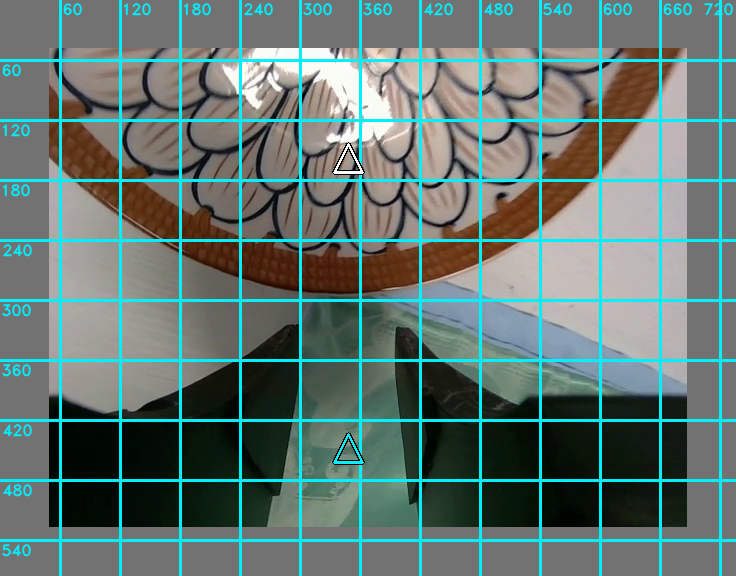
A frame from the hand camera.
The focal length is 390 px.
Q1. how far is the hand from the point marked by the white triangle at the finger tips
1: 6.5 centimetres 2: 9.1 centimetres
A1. 1

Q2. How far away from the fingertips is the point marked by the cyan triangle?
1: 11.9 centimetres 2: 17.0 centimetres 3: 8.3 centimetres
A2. 3

